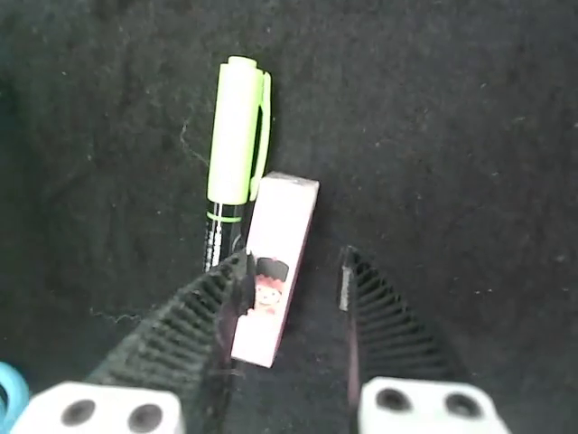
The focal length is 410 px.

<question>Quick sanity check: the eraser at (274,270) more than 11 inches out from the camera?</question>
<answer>No</answer>
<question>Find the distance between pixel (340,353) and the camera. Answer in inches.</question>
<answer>5.9</answer>
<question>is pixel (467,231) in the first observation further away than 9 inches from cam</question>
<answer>No</answer>
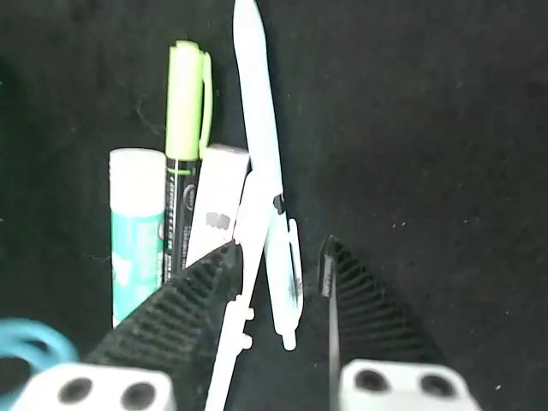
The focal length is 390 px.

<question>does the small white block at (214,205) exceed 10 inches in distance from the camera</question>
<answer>No</answer>
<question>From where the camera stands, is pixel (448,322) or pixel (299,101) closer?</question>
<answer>pixel (299,101)</answer>
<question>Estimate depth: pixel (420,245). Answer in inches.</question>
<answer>6.6</answer>
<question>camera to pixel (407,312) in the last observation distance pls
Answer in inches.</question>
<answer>3.8</answer>
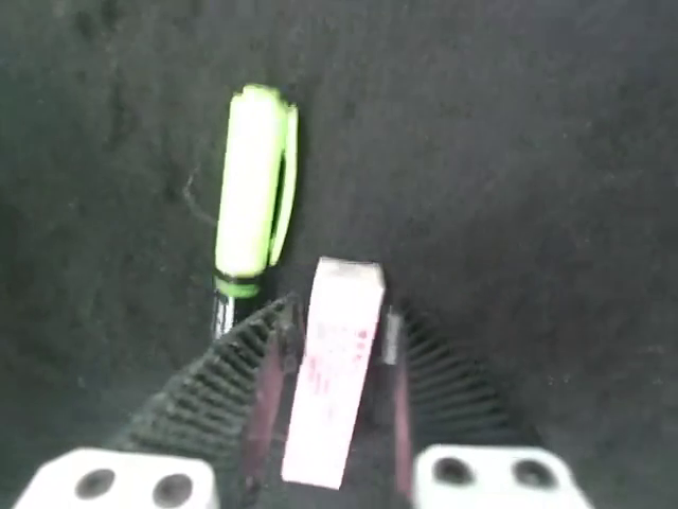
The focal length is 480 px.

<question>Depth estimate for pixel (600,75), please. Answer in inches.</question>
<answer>4.2</answer>
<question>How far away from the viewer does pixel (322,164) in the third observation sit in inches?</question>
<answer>4.6</answer>
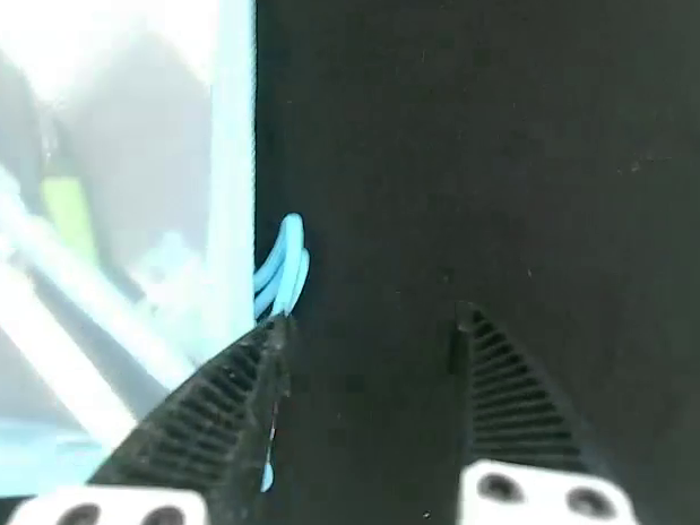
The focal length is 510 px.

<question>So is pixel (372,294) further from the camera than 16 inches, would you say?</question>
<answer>No</answer>
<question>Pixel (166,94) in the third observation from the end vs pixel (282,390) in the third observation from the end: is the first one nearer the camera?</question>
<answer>Yes</answer>
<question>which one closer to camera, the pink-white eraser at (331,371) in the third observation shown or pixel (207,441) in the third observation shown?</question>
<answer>pixel (207,441) in the third observation shown</answer>
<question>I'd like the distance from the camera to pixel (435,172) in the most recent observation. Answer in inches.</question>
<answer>9.4</answer>
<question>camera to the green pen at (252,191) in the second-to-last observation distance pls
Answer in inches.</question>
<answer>4.3</answer>
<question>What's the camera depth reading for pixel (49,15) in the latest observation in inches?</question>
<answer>7.2</answer>
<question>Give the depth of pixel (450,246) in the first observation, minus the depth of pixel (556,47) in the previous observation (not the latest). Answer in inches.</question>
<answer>1.2</answer>
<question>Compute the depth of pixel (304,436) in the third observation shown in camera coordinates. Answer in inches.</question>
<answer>5.2</answer>
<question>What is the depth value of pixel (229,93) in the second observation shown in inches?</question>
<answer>5.9</answer>
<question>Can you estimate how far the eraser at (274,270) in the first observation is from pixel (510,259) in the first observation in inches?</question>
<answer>3.1</answer>
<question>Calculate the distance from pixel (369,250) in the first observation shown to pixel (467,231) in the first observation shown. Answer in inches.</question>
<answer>1.3</answer>
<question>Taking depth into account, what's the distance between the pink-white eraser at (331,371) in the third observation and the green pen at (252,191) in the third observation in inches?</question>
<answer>2.0</answer>
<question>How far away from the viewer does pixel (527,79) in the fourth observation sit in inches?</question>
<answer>10.2</answer>
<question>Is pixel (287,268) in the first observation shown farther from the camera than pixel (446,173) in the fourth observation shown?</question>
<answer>No</answer>
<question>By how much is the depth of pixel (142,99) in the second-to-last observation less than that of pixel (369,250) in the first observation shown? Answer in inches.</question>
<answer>1.0</answer>
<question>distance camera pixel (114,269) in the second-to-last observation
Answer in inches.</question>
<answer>5.0</answer>
